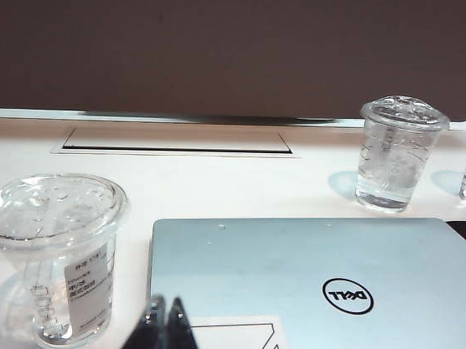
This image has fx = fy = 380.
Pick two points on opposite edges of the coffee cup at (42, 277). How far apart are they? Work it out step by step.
Physical size ~ 11.8 cm
Opposite edges: (34, 336), (58, 174)
Apparent size = sqrt((58 - 34)**2 + (336 - 174)**2) = 164 px
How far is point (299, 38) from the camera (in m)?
0.678
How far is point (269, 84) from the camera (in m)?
0.715
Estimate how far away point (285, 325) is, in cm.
28.4
